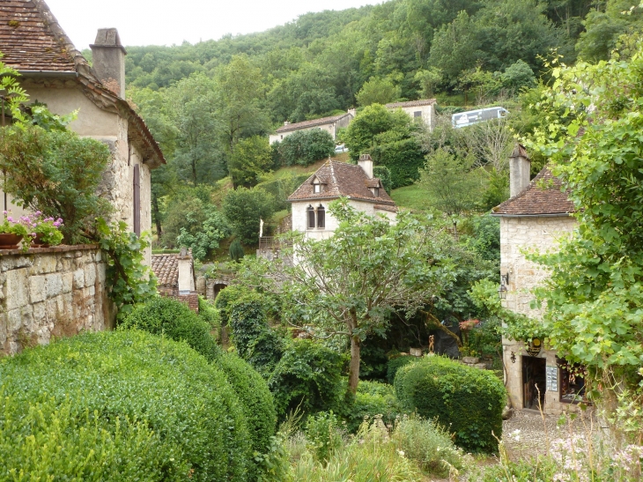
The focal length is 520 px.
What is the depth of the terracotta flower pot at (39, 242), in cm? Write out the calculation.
Edges: (31, 245), (50, 245)
Actual size ≈ 17.3 cm
Size in pixels = 50 - 31 = 19 px
Distance = focal length · actual size / size in pixels = 520 · 17.3 / 19 = 473.5 cm
